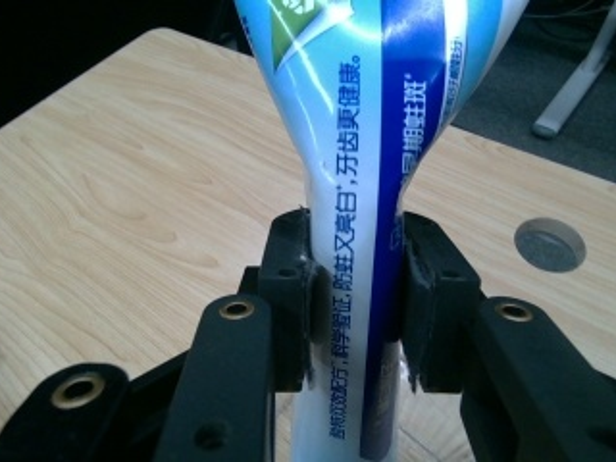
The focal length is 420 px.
<question>If I'm looking through this camera, how far away is the point at column 137, row 359 in centimetres? Number only.</question>
<answer>29.6</answer>
<question>How far from the point at column 355, row 174 is the tube seen at column 370, row 193 in centimetres? Number only.</question>
<answer>0.5</answer>
<question>How far do you reckon the point at column 307, row 299 is from the point at column 530, row 156 in centimetres? Number only.</question>
<answer>35.1</answer>
